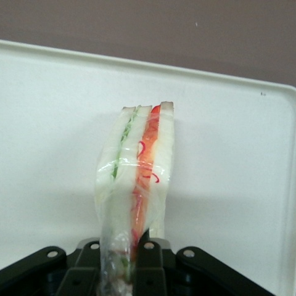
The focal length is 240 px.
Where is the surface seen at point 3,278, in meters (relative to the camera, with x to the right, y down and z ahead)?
(-0.057, 0.052, 0.093)

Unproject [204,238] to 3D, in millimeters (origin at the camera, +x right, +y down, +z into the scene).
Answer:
(61, 98, 255)

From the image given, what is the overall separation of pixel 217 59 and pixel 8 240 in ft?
0.932

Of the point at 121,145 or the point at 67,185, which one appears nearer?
the point at 121,145

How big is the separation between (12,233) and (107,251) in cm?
16.3

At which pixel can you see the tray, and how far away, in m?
(22, 123), 0.232 m

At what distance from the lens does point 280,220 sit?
26.8 cm

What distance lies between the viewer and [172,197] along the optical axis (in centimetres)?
25.1

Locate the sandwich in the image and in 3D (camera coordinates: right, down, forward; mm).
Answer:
(136, 166), at (-7, 11, 143)

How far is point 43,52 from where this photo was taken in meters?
0.235

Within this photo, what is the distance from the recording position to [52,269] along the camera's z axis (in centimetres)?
10.2

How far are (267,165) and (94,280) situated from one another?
0.239 meters

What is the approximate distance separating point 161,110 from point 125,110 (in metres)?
0.032

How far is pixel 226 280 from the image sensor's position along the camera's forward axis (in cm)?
9.1

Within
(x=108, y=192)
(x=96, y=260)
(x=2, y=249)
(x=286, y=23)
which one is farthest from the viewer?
(x=286, y=23)

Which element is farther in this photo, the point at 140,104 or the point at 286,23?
the point at 286,23

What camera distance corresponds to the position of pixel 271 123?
26.9 centimetres

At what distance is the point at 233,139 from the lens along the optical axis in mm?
262

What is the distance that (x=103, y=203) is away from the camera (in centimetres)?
13.4
